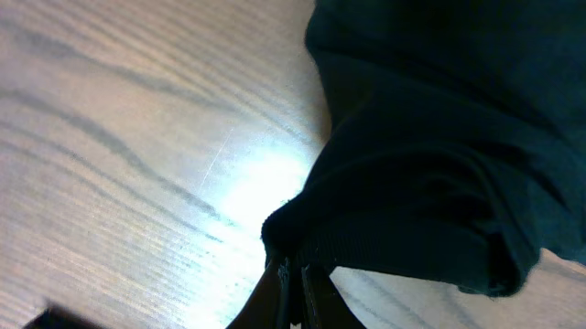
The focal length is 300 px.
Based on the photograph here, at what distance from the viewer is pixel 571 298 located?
0.609 feet

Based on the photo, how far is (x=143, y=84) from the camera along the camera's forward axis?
0.188 metres

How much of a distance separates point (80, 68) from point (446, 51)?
0.227 metres

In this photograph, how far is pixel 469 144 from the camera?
175 millimetres

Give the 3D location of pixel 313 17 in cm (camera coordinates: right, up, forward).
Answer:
(1.1, 8.5, 17.2)

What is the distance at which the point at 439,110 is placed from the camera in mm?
174

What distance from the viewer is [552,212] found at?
176mm

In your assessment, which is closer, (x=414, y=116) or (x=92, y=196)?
(x=414, y=116)

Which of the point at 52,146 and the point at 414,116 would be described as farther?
the point at 52,146

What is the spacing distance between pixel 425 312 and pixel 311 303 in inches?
6.83

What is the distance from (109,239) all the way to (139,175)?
0.056 meters

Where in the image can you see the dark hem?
(402, 228)

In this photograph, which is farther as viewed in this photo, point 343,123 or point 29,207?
point 29,207

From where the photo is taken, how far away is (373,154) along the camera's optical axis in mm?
179

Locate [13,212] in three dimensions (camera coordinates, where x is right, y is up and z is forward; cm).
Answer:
(-20.8, -3.5, 21.7)

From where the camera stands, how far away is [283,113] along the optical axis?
183 mm

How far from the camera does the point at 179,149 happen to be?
7.64 inches

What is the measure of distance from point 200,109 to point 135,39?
0.058 m
